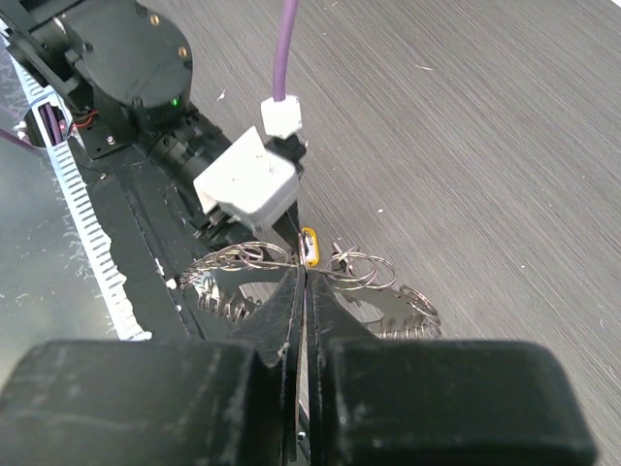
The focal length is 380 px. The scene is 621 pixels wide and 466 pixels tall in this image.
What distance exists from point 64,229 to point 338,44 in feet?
1.479

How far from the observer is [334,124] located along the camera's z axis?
507 millimetres

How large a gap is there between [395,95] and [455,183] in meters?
0.153

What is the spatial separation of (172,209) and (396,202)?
274 mm

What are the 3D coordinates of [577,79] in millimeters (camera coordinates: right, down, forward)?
(373, -215, 527)

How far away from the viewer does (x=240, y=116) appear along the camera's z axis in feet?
1.697

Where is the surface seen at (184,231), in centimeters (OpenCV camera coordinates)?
(-15.2, -0.1, 45.4)

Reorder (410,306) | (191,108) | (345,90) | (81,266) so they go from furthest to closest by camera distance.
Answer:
(345,90)
(81,266)
(191,108)
(410,306)

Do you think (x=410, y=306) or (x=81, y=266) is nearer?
(x=410, y=306)

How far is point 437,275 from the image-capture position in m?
0.426

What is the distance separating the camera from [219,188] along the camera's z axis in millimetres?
217

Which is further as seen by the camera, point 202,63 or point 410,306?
point 202,63

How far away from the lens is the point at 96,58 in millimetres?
198

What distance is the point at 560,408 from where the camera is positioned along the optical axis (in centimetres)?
3.1

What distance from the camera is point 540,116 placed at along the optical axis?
50.4cm

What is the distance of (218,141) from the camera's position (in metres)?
0.293

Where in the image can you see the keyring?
(399,302)

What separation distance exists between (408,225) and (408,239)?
1.7 centimetres
